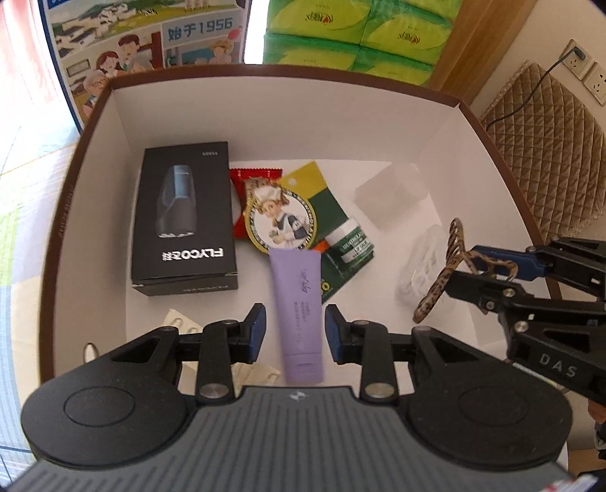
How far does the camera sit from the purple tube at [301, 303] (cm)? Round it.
21 centimetres
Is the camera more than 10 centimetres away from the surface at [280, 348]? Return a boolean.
true
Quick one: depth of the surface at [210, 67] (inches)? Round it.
7 inches
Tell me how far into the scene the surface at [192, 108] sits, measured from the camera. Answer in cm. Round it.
21 centimetres
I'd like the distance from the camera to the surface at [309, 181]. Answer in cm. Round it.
26 centimetres
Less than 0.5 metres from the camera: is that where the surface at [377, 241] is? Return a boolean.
true
